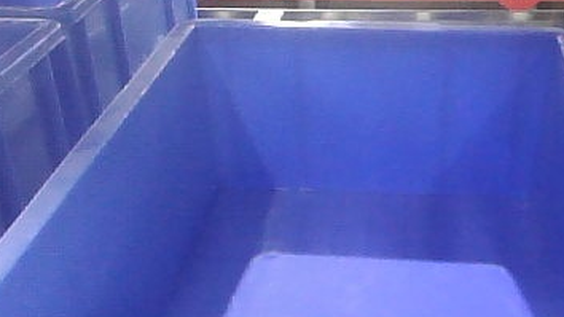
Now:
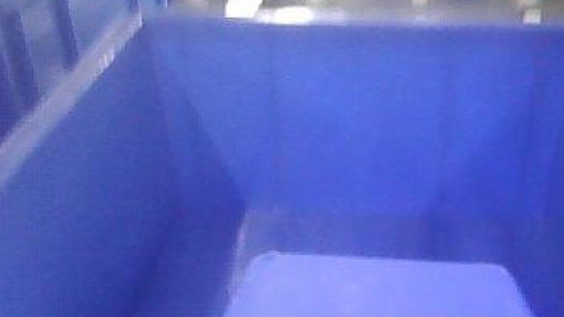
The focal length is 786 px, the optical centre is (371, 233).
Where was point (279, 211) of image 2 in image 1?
[302, 191]
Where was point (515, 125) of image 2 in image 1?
[504, 117]
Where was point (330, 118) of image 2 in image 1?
[347, 111]
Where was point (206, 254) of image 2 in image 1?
[242, 225]
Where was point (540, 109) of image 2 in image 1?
[525, 103]
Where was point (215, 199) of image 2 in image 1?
[248, 181]
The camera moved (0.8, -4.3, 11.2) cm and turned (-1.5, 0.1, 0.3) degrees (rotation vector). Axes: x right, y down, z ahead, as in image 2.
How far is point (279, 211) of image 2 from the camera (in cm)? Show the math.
Match in image 1: (302, 191)
Lens distortion: small
With the camera's turn undone = (302, 191) rotated by (1.5, -0.1, -0.3) degrees = (300, 171)
Parallax in y = 171 - 211 = -40 px
Pixels from centre = 171 - 233 = -62 px
Depth = (focal length × move down - pixels from centre × move ahead) / parallax = (786 × (-4.3) - (-62) × 11.2) / (-40) = (-3379.8 - (-694.4)) / (-40) = -2685.4 / (-40) = 67.1 cm
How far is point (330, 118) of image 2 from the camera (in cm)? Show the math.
Match in image 1: (347, 111)
Lens distortion: small
With the camera's turn undone = (347, 111) rotated by (1.5, -0.1, -0.3) degrees = (345, 90)
Parallax in y = 90 - 118 = -28 px
Pixels from centre = 90 - 233 = -143 px
Depth = (focal length × move down - pixels from centre × move ahead) / parallax = (786 × (-4.3) - (-143) × 11.2) / (-28) = (-3379.8 - (-1601.6)) / (-28) = -1778.2 / (-28) = 63.5 cm
